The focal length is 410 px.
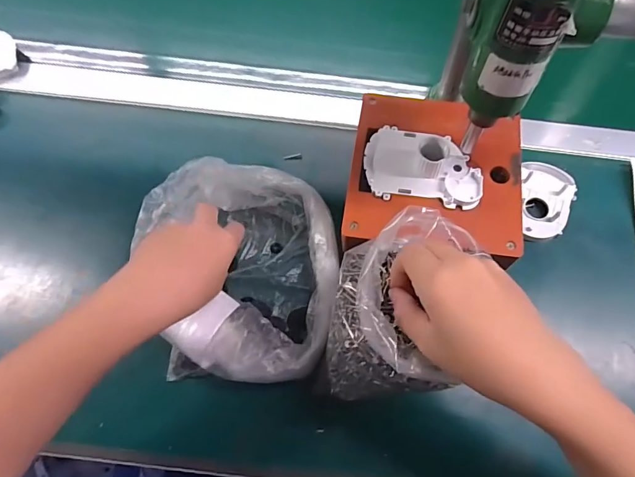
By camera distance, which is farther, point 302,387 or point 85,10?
point 85,10

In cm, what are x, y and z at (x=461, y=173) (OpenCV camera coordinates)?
(12.8, -5.7, 34.9)

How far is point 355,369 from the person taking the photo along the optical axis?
11.75 inches

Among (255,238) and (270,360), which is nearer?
(270,360)

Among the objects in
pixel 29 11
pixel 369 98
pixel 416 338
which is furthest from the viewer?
pixel 29 11

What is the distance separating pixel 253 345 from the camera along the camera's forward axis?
1.138 feet

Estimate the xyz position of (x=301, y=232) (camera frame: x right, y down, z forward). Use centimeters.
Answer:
(-1.3, -0.6, 41.7)

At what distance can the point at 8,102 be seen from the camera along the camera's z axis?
512mm

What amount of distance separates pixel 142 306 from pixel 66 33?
4.003 ft

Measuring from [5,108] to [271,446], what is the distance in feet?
1.536

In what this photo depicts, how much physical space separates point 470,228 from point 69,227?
39.1 cm

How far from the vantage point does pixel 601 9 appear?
8.15 inches

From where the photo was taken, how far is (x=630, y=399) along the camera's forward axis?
13.15 inches

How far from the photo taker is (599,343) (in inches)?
13.80

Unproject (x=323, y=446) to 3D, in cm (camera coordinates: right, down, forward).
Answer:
(0.8, 17.4, 34.5)

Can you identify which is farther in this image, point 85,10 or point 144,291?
point 85,10

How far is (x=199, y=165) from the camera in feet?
1.287

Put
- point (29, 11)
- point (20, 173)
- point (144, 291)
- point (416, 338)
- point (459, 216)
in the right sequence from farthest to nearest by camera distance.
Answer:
point (29, 11) → point (20, 173) → point (459, 216) → point (144, 291) → point (416, 338)

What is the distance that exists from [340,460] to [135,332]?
19.1cm

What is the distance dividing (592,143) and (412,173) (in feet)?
0.807

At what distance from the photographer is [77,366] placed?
0.279 meters

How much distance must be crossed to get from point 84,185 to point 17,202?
6.3 centimetres

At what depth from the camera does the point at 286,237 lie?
418 millimetres
